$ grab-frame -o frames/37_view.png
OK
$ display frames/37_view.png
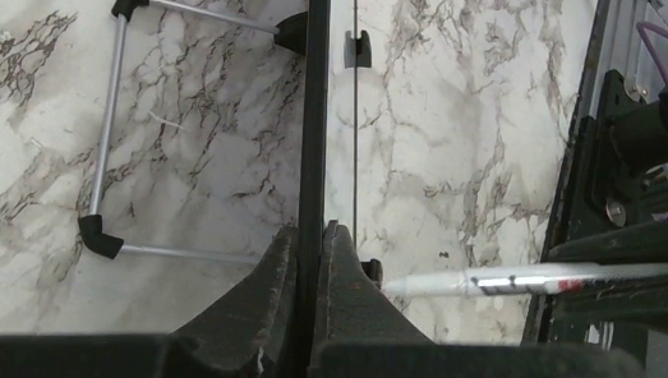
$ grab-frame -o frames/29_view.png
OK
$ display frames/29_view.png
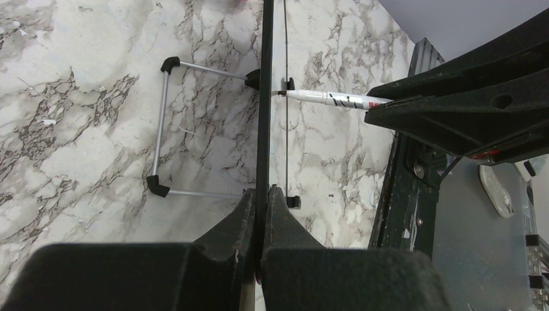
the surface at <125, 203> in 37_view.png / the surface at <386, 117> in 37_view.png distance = 0.20 m
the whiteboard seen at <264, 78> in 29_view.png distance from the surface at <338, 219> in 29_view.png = 0.30 m
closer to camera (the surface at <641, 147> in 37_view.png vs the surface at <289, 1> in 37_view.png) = the surface at <289, 1> in 37_view.png
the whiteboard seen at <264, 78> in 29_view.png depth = 0.14 m
